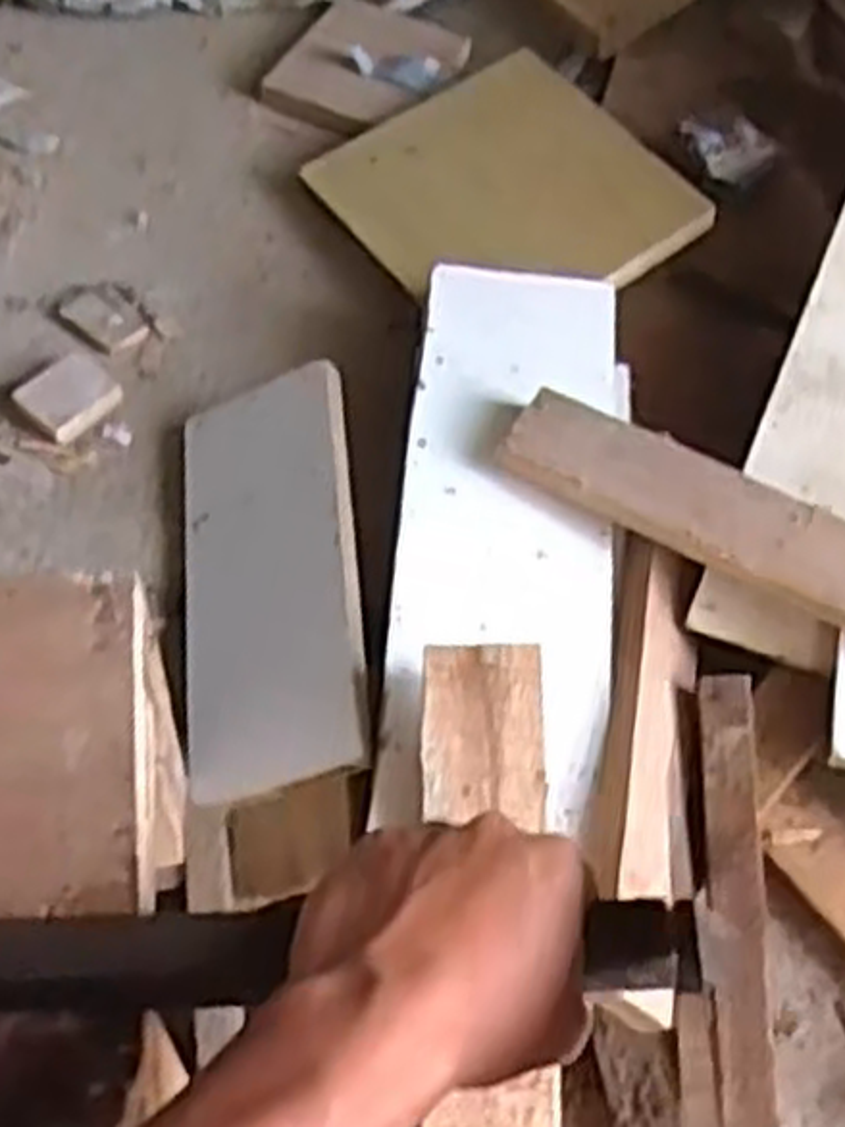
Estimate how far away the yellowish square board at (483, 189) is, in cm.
96.7
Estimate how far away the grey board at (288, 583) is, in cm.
77.8
